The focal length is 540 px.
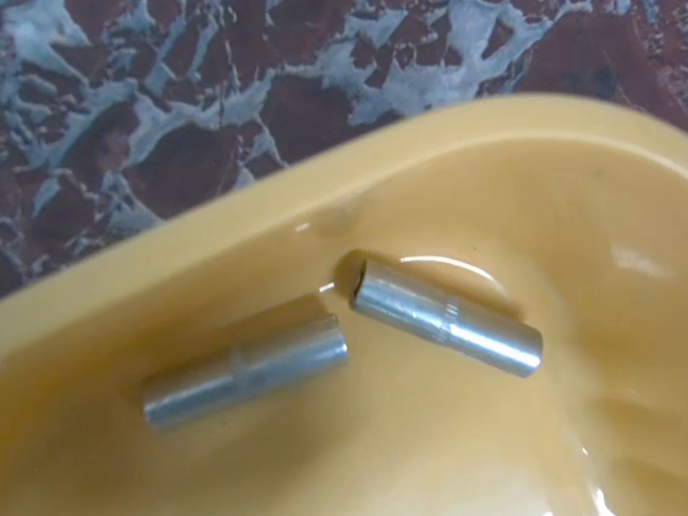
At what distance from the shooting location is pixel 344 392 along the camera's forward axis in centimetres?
13.1

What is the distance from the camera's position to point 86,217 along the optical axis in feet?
0.420

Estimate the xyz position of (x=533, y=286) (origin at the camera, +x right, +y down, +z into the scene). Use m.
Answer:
(0.046, 0.006, 0.131)

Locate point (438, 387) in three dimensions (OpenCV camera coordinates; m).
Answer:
(0.023, 0.030, 0.134)

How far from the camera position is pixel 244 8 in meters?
0.134

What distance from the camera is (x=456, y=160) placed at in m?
0.072

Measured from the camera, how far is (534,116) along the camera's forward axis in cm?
7.3

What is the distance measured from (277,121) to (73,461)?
0.088m

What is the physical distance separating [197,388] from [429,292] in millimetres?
55

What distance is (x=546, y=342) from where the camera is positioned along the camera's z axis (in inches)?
5.28

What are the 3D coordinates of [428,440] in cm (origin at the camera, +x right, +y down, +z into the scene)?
(2.1, 4.2, 13.3)

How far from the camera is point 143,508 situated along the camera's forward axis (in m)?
0.124

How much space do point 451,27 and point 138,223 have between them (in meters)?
0.091

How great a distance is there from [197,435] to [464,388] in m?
0.065

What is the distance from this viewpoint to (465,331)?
0.415 ft

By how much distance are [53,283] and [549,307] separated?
0.353ft

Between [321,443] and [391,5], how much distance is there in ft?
0.339

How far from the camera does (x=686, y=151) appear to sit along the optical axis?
7.5 centimetres
